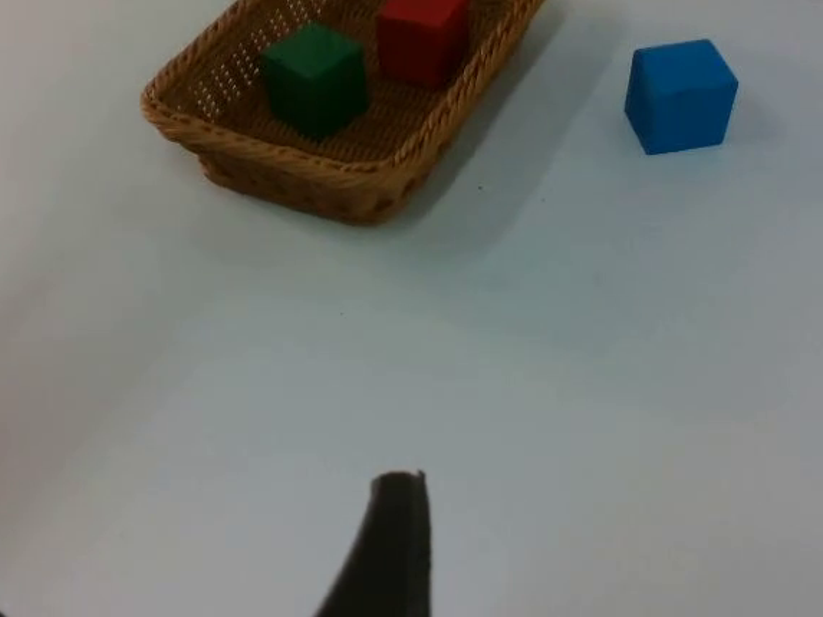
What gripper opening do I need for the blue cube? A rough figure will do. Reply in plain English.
Close to 7 centimeters.

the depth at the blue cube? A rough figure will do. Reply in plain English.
About 54 centimeters.

